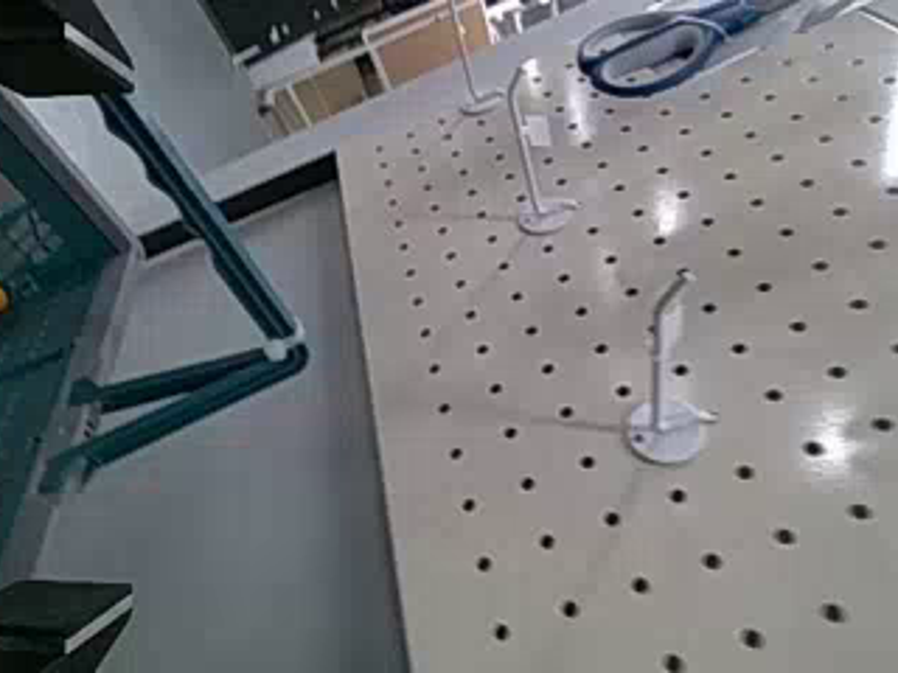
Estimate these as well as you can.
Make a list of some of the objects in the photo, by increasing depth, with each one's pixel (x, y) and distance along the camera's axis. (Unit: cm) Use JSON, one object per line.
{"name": "white pegboard hook", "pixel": [663, 430], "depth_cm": 27.3}
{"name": "blue handled scissors", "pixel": [680, 43], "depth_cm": 30.9}
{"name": "white pegboard hook", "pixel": [540, 214], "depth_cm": 39.3}
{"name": "white pegboard hook", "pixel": [481, 102], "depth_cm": 51.3}

